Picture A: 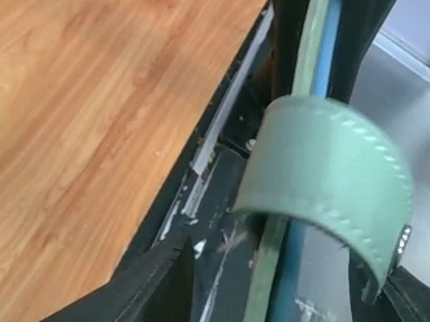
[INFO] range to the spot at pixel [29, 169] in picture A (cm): 49.1
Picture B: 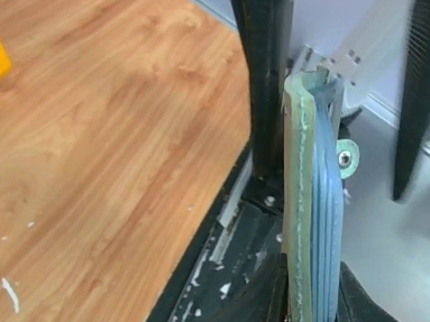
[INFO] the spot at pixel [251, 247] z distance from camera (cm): 57.6
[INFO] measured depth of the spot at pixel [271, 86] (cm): 13.2
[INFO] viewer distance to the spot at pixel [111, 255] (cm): 50.4
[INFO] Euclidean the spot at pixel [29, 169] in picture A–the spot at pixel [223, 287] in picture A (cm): 19.7
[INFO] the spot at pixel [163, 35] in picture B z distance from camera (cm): 74.7
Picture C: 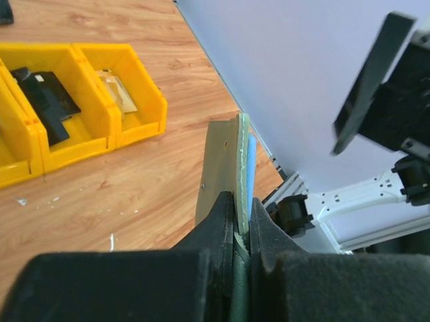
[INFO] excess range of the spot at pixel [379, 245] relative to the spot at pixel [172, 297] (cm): 211.3
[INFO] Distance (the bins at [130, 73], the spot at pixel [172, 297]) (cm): 61.7
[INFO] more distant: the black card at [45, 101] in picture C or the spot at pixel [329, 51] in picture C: spot at pixel [329, 51] in picture C
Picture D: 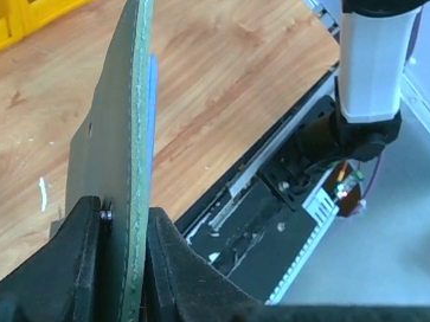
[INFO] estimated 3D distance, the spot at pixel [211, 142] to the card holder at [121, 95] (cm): 49.4
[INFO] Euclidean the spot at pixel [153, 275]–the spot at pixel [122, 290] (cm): 1.4
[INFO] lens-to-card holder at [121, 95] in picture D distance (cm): 13.0
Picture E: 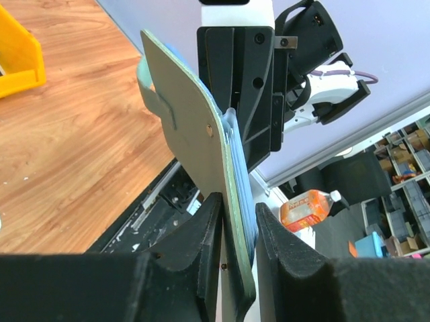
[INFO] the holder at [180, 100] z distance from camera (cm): 16.2
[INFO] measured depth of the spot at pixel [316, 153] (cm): 89.1
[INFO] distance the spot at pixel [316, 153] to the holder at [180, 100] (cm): 80.5
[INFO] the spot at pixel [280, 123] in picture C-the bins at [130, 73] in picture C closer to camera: bins at [130, 73] in picture C
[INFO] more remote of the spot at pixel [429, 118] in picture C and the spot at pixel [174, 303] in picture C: spot at pixel [429, 118] in picture C
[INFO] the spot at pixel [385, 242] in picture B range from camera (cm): 68.0
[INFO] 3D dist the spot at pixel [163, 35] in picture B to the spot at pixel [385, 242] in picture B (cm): 44.5
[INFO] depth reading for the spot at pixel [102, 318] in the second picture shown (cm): 46.2
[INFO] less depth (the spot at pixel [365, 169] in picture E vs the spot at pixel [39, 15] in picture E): spot at pixel [39, 15] in picture E
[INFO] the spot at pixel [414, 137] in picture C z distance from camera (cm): 23.3
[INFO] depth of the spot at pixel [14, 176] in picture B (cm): 51.7
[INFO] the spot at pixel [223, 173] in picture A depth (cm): 58.5
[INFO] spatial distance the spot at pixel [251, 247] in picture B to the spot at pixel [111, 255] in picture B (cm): 16.2
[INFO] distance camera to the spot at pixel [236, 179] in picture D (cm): 62.8
